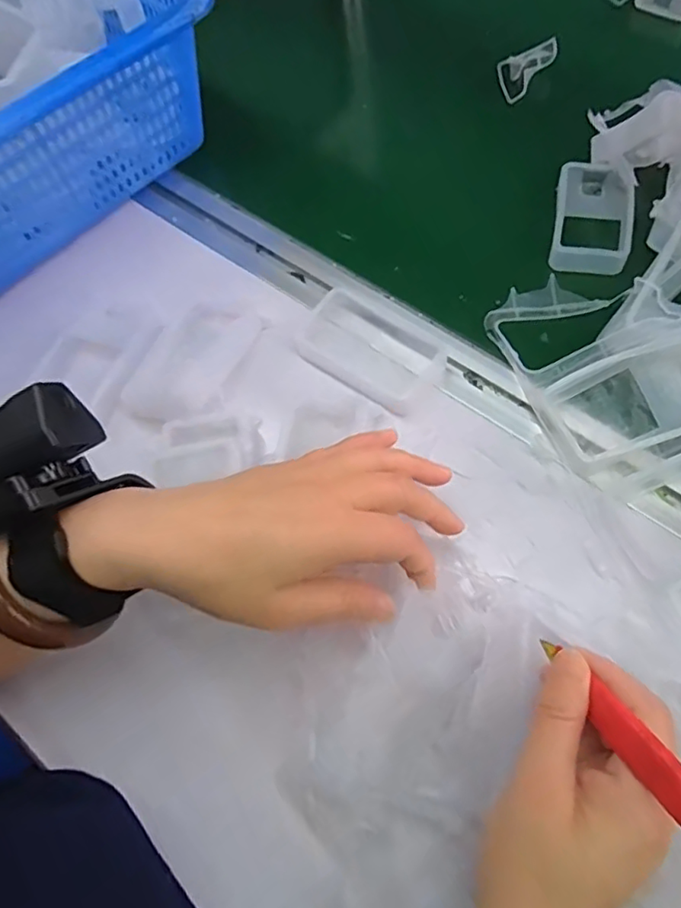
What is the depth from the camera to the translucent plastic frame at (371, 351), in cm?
39.2
